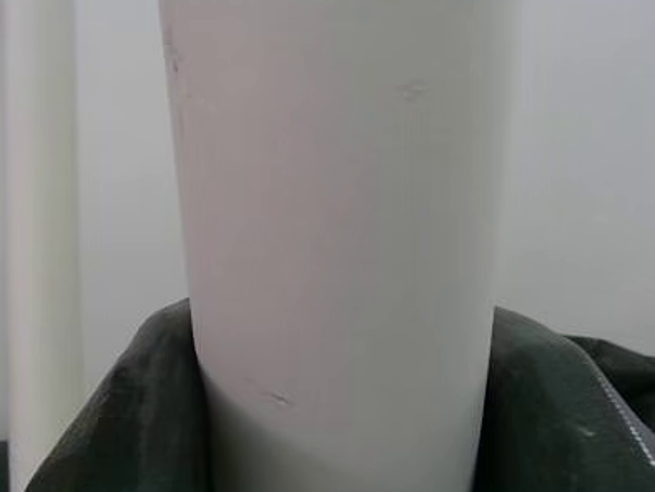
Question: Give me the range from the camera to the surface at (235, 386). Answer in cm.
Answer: 6.9 cm

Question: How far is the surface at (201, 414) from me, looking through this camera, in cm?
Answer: 7.2 cm

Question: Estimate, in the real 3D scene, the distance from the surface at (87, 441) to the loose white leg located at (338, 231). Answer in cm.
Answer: 3.0 cm

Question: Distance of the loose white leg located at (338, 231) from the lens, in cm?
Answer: 6.2 cm

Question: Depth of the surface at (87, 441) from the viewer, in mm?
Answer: 61 mm

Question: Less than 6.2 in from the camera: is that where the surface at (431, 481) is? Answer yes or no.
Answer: yes

